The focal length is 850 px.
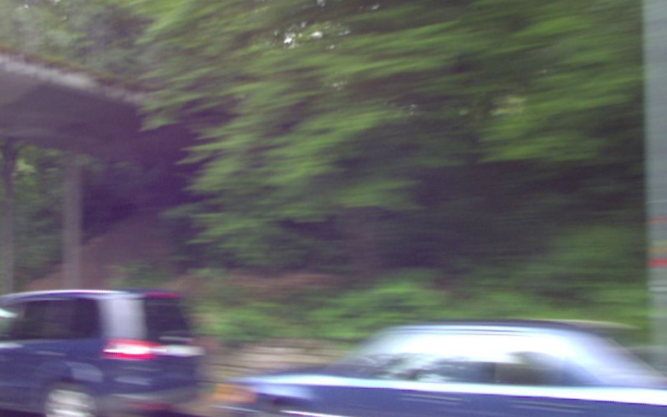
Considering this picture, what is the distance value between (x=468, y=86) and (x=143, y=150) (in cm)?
920

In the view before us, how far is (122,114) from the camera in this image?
16.3 metres

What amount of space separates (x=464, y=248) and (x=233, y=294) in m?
4.13

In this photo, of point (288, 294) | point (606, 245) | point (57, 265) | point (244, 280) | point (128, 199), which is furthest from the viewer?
point (128, 199)

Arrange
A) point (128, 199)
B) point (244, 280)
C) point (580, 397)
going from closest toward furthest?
point (580, 397), point (244, 280), point (128, 199)

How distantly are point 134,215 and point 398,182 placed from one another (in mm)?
12640

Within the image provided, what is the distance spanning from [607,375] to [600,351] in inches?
7.1

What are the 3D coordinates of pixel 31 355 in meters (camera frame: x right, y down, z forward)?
(-3.66, 1.72, 9.80)

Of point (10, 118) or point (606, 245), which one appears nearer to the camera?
point (606, 245)

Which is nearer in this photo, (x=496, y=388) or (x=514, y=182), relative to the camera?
(x=496, y=388)

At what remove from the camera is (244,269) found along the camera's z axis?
1702 centimetres

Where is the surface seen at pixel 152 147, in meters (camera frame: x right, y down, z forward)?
(-4.12, -1.36, 19.07)

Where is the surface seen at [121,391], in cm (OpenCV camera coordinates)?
(-236, 198, 917)

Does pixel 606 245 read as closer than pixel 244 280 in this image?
Yes

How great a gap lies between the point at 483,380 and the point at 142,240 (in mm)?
14374

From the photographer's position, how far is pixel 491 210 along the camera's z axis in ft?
51.7

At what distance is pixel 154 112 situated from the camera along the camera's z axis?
16.0 m

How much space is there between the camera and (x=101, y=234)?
21662 mm

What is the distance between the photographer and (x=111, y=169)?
22096mm

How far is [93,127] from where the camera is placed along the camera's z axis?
1656cm

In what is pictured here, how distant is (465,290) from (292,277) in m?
4.06

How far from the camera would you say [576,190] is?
16064 millimetres

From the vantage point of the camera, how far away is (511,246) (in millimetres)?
14013
